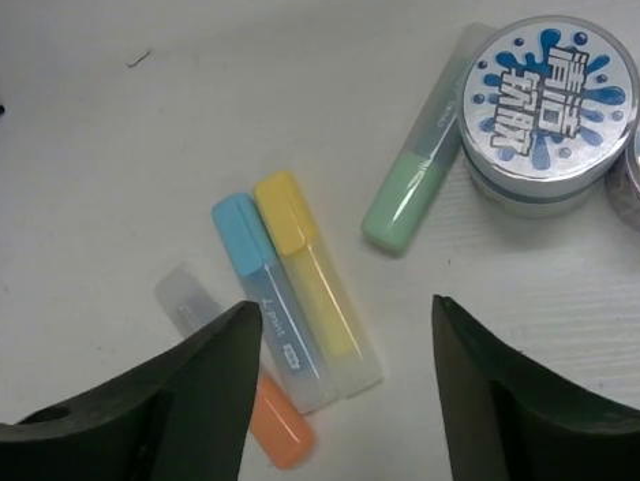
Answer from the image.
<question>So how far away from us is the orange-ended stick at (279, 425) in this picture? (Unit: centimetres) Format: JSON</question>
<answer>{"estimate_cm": 25.9}</answer>
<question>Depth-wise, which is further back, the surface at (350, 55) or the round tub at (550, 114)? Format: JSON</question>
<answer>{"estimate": "surface at (350, 55)"}</answer>
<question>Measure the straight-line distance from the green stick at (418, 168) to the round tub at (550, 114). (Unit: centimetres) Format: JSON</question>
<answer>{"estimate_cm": 7.7}</answer>
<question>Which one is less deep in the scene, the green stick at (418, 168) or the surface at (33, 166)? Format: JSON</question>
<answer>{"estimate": "green stick at (418, 168)"}</answer>
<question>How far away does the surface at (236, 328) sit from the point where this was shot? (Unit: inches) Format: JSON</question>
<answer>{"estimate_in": 4.9}</answer>
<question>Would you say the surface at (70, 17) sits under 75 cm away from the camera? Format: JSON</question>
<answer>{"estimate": true}</answer>
